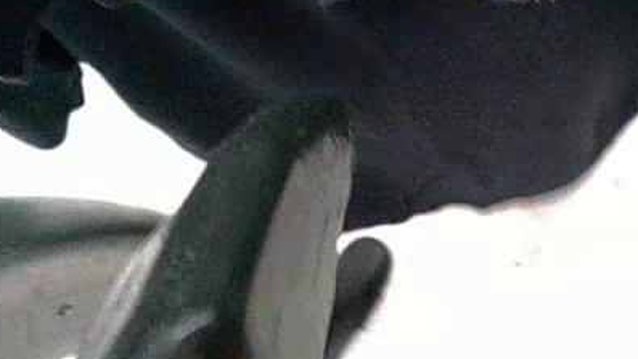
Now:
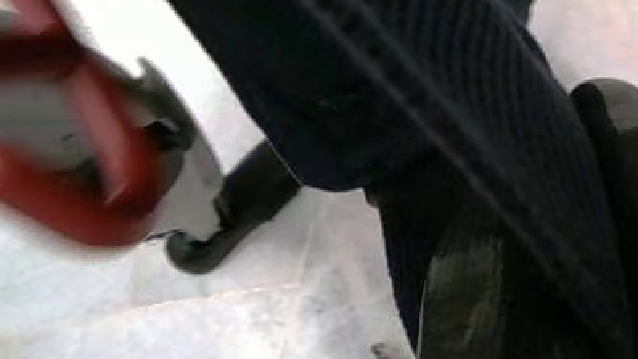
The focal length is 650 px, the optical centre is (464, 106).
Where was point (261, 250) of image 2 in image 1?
[365, 342]
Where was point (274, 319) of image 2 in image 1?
out of view
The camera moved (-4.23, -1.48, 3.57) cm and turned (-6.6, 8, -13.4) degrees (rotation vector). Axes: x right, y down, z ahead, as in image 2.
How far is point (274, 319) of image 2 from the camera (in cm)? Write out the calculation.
Match in image 1: out of view, so can't triangulate
Estimated depth ≈ 65.2 cm
